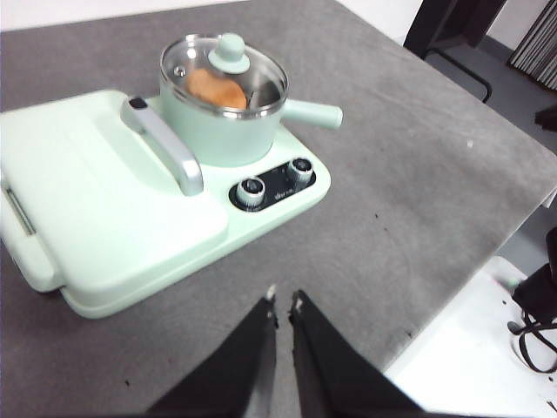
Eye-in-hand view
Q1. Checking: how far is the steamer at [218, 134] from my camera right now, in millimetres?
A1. around 461 millimetres

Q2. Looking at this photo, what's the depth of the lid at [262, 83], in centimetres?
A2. around 50.2 centimetres

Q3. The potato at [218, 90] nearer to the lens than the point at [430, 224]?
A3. yes

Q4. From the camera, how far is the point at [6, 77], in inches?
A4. around 23.3 inches

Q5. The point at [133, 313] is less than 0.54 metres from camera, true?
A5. yes

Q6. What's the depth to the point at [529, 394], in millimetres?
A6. around 469 millimetres

